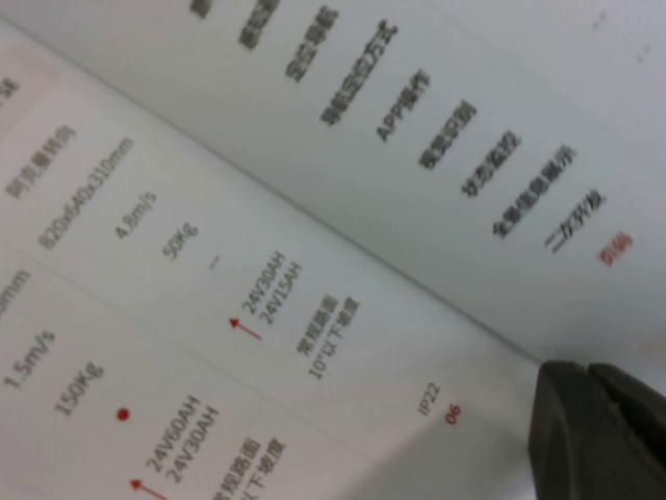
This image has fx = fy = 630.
Query: How far away does the printed paper at <208, 261> sit from the point where this was shot?
Result: 11.5 cm.
Query: At what distance from the camera does point <292, 326> appear?
Result: 11.6 cm.
Query: What's the range from the camera to point <265, 342>?
Result: 11.5 cm.
